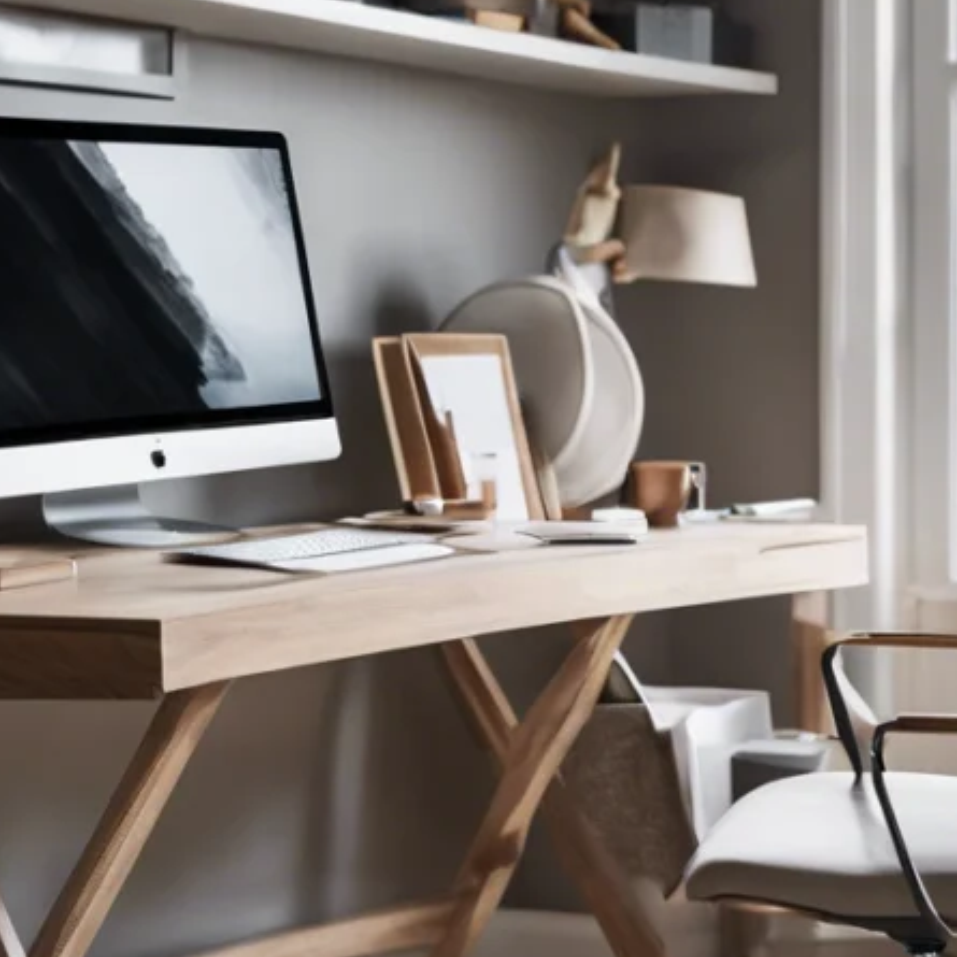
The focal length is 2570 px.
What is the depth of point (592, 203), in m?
4.16
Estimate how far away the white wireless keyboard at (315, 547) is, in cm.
302.9
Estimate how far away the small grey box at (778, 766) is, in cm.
388.7
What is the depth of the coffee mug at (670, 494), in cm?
383.6
